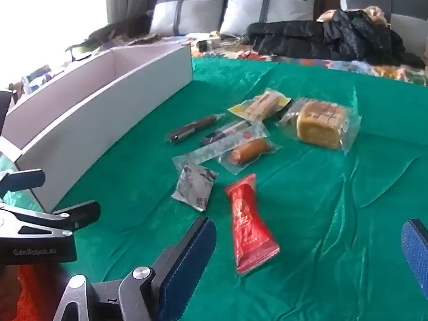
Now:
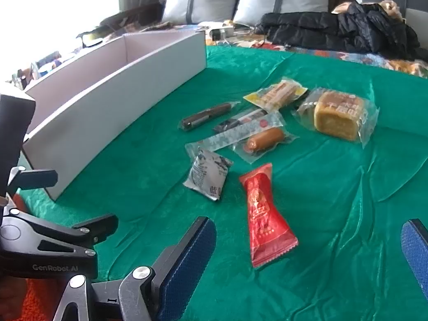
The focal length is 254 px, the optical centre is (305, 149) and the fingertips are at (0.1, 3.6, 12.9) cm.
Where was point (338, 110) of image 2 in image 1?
[319, 120]
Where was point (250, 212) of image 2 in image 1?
[234, 221]
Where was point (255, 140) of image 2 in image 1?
[239, 152]
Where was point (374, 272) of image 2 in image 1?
[357, 276]
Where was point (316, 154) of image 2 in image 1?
[299, 163]
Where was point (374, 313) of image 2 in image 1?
[358, 316]
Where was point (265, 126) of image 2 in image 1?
[249, 138]
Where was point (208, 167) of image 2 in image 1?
[194, 179]
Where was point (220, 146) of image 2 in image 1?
[206, 158]
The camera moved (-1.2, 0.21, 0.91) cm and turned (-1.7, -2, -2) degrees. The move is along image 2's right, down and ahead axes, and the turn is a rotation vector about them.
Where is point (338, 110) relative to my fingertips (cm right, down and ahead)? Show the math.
Same point in image 1: (319, 120)
Lens distortion: small
With the camera's turn undone = (319, 120) rotated by (1.7, 2, 2) degrees = (329, 113)
Disparity in x = 329 - 338 = -9 px, too small to triangulate
Estimated depth ~ 37.2 cm
Right of the camera = (x - centre x) * depth / focal length = (338 - 305) * 37.2 / 254 = 4.8 cm
Down from the camera = (y - centre y) * depth / focal length = (110 - 149) * 37.2 / 254 = -5.7 cm
From the fingertips = (right, down, depth) - fingertips = (4.8, -5.7, 37.2) - (0.1, 3.6, 12.9) = (4.7, -9.3, 24.3) cm
Between the fingers? no
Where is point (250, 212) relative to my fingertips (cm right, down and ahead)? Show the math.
Same point in image 1: (234, 221)
Lens distortion: small
With the camera's turn undone = (234, 221) rotated by (1.7, 2, 2) degrees = (242, 210)
Disparity in x = 242 - 250 = -8 px, too small to triangulate
Estimated depth ~ 23.9 cm
Right of the camera ~ -5.4 cm
Down from the camera ~ 6.1 cm
From the fingertips = (right, down, depth) - fingertips = (-5.4, 6.1, 23.9) - (0.1, 3.6, 12.9) = (-5.5, 2.5, 11.0) cm
Between the fingers? no
